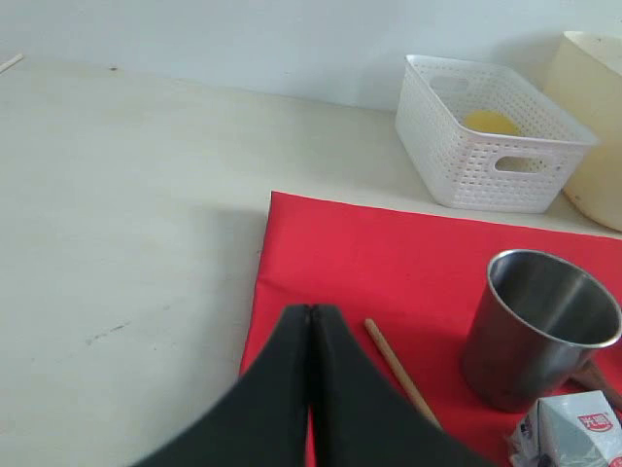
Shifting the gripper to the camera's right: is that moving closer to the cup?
Yes
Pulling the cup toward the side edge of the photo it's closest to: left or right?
Right
